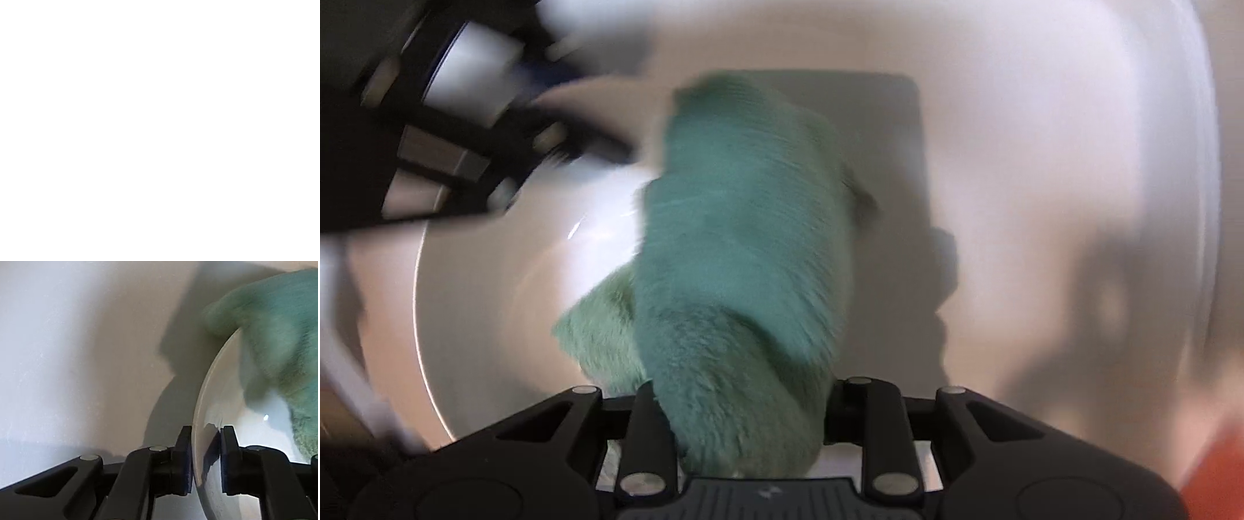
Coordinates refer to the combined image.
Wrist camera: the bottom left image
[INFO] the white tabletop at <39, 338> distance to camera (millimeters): 260
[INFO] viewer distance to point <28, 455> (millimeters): 239
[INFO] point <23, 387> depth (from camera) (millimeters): 253
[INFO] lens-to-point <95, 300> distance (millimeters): 258
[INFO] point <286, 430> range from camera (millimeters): 180
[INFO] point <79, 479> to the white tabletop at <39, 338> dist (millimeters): 205
